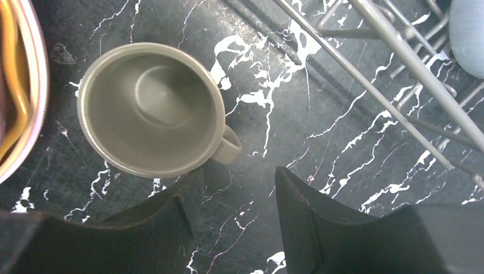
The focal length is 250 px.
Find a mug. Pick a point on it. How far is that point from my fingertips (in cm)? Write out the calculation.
Where the fingertips would meet: pixel (229, 169), depth ≈ 14.9 cm
Mug: pixel (152, 108), depth ≈ 15.8 cm
Forward = object depth - fingertip depth = 15.8 - 14.9 = 0.9 cm
Right of the fingertips ≈ -5.0 cm
Down from the fingertips ≈ -3.7 cm
Distance = sqrt(forward^2 + right^2 + down^2) = sqrt(0.9^2 + (-5.0)^2 + (-3.7)^2) = 6.3 cm
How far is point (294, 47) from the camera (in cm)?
16.7
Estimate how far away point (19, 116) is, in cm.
11.9
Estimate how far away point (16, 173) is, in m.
0.170
